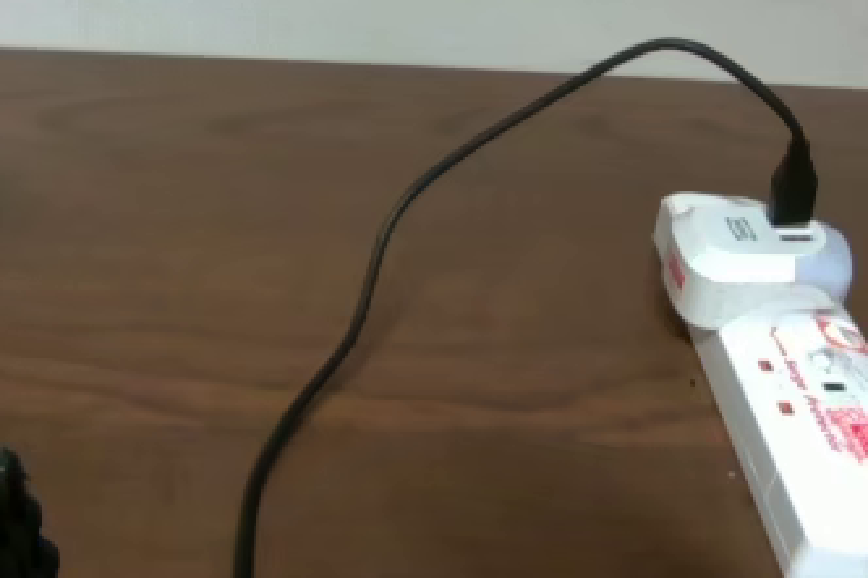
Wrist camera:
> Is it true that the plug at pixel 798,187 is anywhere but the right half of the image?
no
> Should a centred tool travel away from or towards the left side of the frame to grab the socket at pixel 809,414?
away from
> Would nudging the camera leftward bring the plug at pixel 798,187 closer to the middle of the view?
no
